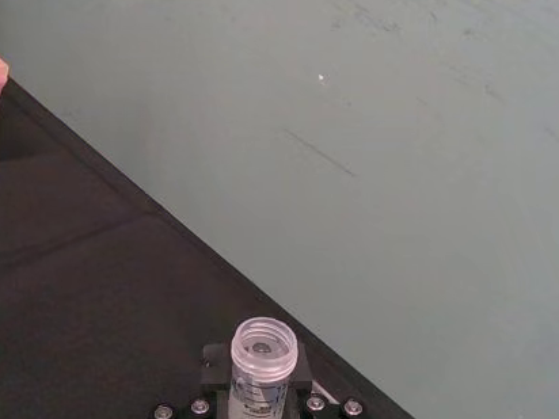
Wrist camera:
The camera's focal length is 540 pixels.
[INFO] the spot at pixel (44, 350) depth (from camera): 259mm.
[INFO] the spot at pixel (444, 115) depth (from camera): 631mm.
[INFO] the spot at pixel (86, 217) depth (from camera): 351mm.
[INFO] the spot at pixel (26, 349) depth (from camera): 255mm.
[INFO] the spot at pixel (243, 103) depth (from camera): 738mm.
